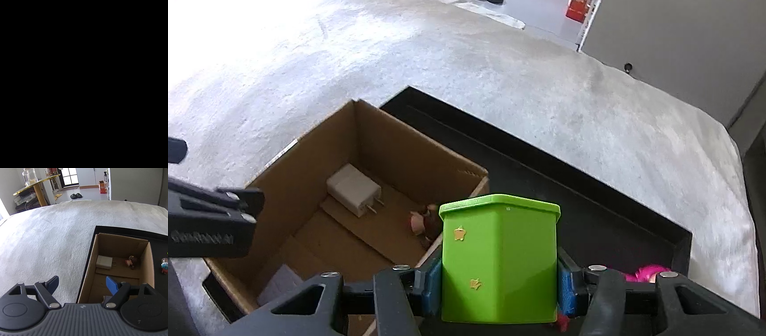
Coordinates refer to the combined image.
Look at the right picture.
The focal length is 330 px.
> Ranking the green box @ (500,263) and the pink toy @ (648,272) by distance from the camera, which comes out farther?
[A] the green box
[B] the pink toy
B
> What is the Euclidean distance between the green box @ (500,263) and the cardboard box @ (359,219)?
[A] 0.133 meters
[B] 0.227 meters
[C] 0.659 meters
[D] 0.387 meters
B
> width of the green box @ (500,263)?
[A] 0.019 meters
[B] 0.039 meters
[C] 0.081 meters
B
